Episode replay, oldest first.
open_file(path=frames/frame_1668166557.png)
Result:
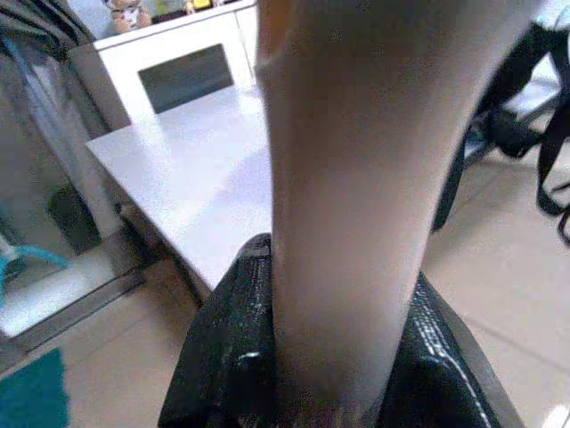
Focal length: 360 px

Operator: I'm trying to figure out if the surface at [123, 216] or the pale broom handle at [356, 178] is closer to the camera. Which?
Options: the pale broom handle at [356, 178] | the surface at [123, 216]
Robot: the pale broom handle at [356, 178]
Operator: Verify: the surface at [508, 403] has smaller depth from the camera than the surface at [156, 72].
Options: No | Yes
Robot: Yes
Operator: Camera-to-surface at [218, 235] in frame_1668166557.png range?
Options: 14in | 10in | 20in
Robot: 14in
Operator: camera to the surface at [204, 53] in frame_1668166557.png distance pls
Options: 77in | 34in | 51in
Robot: 34in
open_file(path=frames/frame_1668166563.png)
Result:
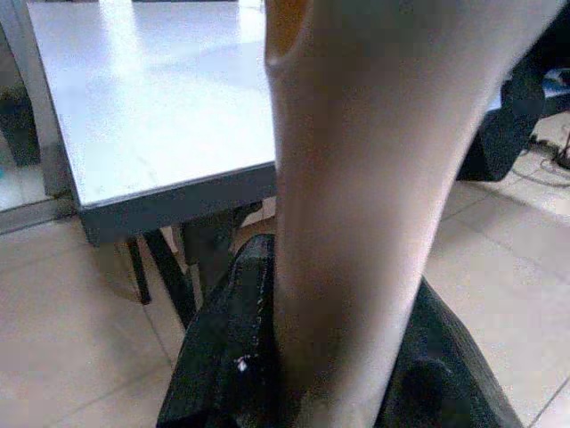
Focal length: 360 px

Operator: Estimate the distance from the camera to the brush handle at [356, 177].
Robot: 2in.
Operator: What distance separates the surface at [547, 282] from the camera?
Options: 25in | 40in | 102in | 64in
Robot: 40in
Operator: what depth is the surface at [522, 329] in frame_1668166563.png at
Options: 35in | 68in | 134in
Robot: 35in
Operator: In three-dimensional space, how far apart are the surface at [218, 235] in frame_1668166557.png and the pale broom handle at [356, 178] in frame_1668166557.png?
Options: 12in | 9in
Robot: 12in
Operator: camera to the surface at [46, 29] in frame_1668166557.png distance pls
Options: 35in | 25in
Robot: 35in
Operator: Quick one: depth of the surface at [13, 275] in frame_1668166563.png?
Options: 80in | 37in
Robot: 37in
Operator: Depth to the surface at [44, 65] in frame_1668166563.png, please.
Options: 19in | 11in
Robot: 11in
